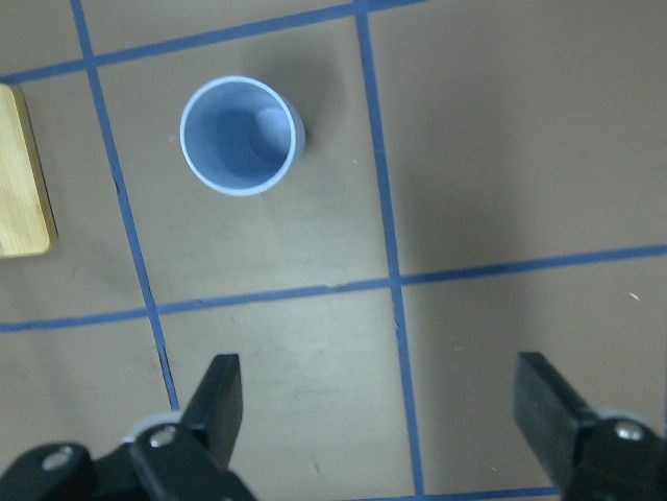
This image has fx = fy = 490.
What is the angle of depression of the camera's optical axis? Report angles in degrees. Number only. 75
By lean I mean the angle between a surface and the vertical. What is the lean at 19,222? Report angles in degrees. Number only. 89
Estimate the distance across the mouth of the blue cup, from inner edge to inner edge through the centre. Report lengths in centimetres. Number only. 7.3
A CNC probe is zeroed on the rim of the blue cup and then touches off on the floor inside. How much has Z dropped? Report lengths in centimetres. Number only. 10.4
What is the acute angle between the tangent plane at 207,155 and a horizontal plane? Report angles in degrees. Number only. 86
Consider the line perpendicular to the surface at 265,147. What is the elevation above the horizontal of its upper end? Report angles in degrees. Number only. 87
